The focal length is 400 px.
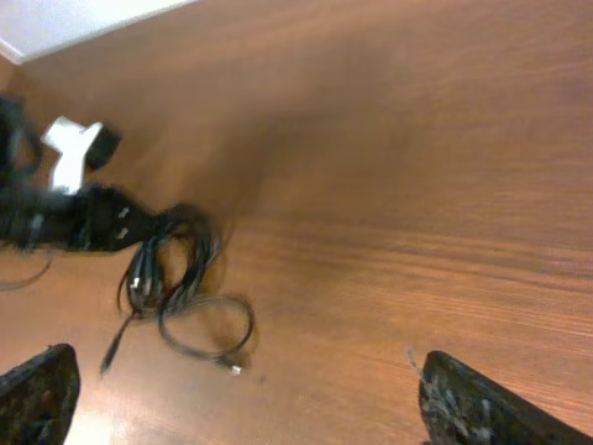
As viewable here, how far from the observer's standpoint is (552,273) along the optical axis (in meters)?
0.29

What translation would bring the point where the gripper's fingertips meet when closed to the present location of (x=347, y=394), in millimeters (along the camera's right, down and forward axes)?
(48, 96, 213)

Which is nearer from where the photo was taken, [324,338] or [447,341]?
[447,341]

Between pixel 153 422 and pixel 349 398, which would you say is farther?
pixel 153 422

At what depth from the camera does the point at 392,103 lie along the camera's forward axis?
1.303 feet

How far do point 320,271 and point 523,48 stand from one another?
0.26 m

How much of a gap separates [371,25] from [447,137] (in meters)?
0.18

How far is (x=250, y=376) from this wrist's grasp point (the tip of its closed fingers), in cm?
27.0

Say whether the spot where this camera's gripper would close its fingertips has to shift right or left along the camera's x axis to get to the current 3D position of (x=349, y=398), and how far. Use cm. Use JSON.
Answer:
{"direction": "right", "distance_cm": 4.9}

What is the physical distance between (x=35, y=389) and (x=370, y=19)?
480mm

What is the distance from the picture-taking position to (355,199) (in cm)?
37.1

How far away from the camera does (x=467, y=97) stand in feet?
1.21

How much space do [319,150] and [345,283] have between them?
0.14 metres

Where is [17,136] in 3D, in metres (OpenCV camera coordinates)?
(-0.229, -0.071, 0.306)

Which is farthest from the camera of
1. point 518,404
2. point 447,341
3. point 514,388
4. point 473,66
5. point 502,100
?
point 473,66

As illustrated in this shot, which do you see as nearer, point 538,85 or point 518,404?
point 518,404

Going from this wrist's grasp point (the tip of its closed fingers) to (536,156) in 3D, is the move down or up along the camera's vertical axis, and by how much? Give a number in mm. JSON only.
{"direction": "up", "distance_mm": 85}

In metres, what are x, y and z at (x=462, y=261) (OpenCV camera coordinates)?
(0.123, 0.029, 0.314)

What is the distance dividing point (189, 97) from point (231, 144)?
0.13 meters

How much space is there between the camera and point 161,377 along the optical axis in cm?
37.8

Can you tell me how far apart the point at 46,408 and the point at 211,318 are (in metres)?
0.31

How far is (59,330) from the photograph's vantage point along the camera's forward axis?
18.11 inches

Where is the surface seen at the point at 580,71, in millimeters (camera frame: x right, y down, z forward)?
(221, -119, 338)

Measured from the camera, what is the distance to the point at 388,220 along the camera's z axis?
0.35 meters

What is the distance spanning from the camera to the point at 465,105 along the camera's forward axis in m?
0.36

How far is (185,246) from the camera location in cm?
42.9

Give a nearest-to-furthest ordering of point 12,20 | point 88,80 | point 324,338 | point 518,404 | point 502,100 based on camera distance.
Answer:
1. point 518,404
2. point 324,338
3. point 502,100
4. point 88,80
5. point 12,20
